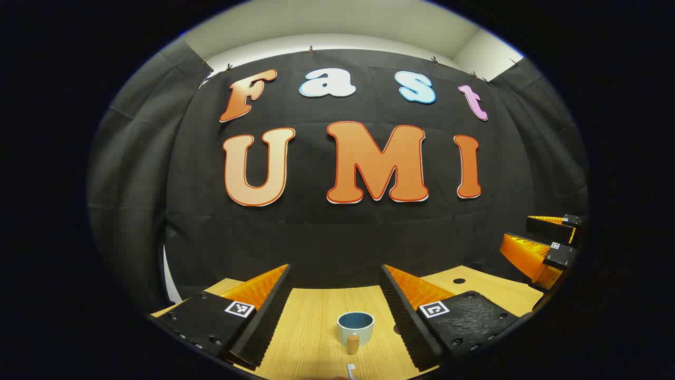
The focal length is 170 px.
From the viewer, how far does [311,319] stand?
35.9 cm

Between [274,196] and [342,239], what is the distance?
0.298 metres

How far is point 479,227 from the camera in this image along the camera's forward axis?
539 mm

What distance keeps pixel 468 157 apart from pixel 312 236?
744 mm

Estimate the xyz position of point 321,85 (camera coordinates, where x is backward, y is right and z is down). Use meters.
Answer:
(-0.595, -0.067, -0.537)

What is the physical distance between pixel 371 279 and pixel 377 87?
92.2 cm

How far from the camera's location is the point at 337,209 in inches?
22.81

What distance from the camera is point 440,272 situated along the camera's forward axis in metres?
0.540

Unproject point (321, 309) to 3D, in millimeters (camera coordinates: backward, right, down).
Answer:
(-414, -47, 414)

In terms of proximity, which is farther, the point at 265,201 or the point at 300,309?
the point at 265,201

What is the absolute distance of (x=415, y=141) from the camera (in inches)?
23.10

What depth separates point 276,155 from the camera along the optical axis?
0.573m

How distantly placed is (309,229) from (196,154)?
66.4 centimetres

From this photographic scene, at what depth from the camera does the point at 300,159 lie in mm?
579

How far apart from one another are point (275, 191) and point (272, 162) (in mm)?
123

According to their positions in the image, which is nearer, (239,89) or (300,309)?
(300,309)

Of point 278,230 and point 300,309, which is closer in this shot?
point 300,309

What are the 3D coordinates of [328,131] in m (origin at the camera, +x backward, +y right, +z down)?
(-0.579, -0.029, -0.262)

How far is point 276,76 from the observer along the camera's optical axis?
59.2 centimetres

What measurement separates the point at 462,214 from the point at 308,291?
2.310ft

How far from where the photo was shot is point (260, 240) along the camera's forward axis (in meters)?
0.568
